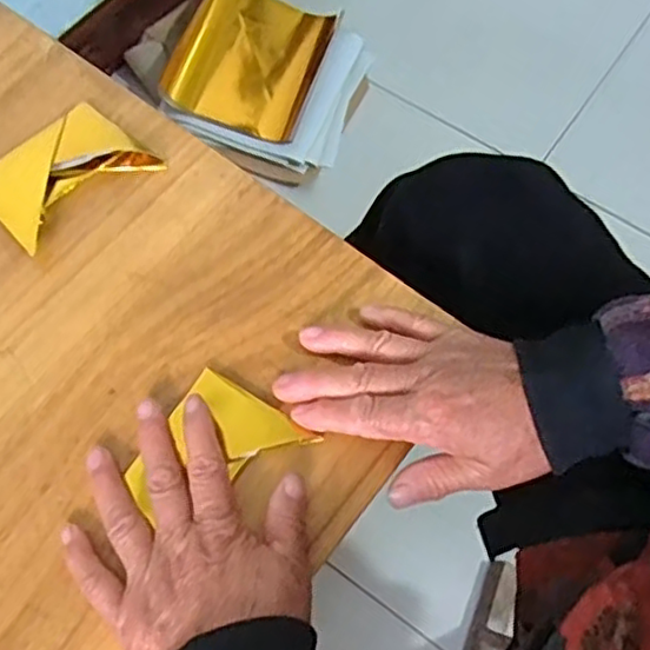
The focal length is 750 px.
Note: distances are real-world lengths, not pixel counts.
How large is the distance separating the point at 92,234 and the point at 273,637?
258mm

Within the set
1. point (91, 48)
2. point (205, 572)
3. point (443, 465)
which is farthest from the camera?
point (91, 48)

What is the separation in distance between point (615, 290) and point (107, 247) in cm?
31.1

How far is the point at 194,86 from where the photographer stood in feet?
3.498

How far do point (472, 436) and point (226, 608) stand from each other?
14.1 cm

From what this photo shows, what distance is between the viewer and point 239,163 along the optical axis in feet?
3.355

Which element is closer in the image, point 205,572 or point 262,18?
point 205,572

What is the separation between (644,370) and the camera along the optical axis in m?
0.340

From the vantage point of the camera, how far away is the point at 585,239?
0.484 meters

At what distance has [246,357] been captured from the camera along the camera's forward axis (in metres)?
0.424

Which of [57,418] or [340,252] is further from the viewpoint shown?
[340,252]

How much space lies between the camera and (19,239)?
1.441 ft

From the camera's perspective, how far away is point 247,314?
1.423 ft

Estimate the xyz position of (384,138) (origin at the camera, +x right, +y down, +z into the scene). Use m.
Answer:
(0.084, -0.265, 1.060)

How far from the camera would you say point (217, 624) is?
1.079 ft

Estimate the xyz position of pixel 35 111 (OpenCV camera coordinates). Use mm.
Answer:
(-194, -143, 491)

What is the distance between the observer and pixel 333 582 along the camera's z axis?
81.1 centimetres

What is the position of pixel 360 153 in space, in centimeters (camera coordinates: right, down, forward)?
(5.0, -24.1, 104.9)

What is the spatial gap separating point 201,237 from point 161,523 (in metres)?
0.176

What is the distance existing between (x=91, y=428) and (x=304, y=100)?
2.460 ft

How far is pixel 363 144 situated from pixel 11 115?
63.4 cm

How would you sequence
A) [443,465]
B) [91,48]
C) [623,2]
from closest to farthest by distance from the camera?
[443,465] < [91,48] < [623,2]
